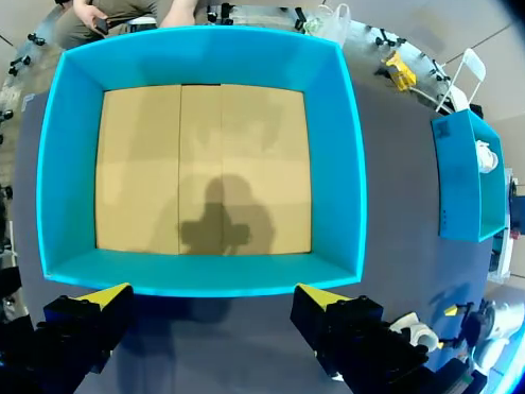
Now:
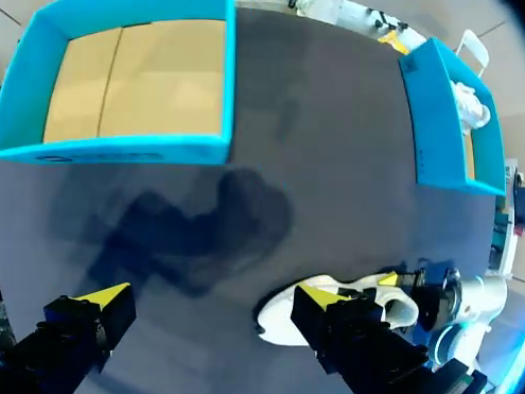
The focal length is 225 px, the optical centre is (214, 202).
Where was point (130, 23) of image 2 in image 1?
[192, 82]
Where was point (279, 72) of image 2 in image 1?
hidden
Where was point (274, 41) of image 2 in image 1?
hidden
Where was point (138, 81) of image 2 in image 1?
[219, 167]
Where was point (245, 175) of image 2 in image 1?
hidden
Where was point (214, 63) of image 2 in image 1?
[300, 149]
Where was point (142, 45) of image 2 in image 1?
[215, 115]
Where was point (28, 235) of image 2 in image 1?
hidden
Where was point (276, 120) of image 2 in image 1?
hidden
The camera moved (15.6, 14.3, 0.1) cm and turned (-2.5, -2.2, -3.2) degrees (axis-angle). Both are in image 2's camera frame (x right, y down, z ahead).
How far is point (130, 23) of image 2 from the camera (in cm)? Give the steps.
Same point in image 1: (192, 82)
Lens distortion: too large to triangulate
Depth by eye ≈ 32.0 cm
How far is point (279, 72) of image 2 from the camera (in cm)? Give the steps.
Same point in image 1: hidden, so can't triangulate
Depth by eye ≈ 32.8 cm
